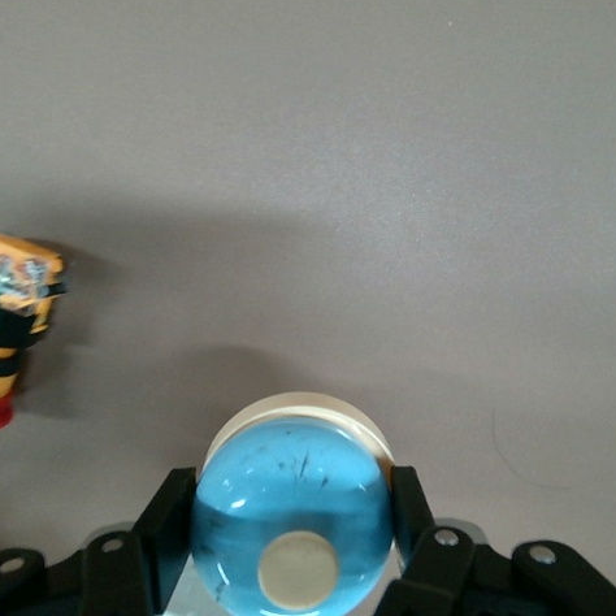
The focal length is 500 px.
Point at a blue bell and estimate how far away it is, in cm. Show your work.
Pixel: (293, 506)
Edges: (192, 504), (391, 504)
Span in the image = 391 - 192 = 199 px
True span ≈ 5.4 cm
Depth = focal length × true span / span in the image = 500 × 5.4 / 199 = 13.6 cm
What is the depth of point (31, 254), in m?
0.196
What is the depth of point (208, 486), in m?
0.134
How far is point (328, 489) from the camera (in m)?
0.130
